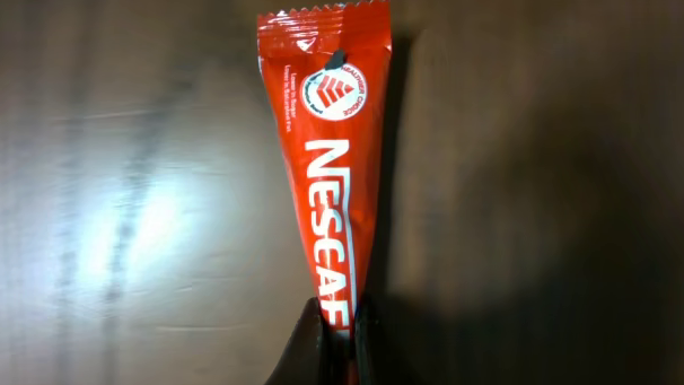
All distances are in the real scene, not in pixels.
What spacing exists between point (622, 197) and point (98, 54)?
5.77 inches

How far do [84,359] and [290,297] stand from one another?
2.32 inches

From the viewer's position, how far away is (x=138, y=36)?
98mm

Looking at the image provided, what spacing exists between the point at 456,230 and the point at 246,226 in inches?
2.20

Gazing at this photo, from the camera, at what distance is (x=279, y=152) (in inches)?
3.86

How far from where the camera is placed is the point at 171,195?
0.098 meters

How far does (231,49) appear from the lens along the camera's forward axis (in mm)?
98

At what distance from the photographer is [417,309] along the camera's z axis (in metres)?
0.098

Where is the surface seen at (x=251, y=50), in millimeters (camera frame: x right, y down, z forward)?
(-25, -38, 98)

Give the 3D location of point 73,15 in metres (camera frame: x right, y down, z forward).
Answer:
(-0.073, -0.049, 0.098)

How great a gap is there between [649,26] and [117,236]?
154 millimetres

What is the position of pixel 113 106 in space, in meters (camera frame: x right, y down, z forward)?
(-0.062, -0.023, 0.098)

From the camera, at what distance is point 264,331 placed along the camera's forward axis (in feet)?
0.319

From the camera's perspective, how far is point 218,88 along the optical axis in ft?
0.322

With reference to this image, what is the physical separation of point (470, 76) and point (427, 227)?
0.042 meters

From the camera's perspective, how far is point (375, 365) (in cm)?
6.3

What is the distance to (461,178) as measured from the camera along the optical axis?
0.098 metres

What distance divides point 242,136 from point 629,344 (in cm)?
11.7
